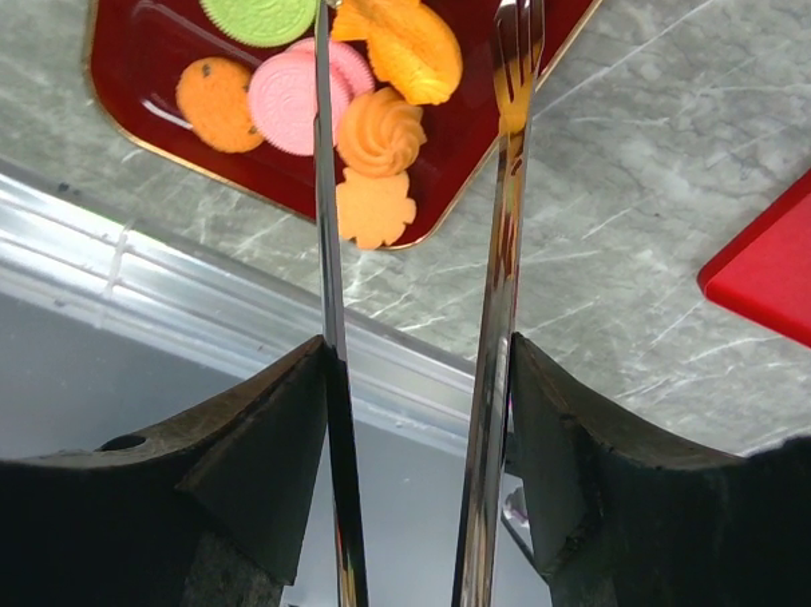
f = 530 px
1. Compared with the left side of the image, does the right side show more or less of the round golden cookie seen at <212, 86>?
less
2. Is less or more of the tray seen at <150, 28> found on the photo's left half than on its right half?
more
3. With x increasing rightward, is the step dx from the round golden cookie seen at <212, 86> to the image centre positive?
yes
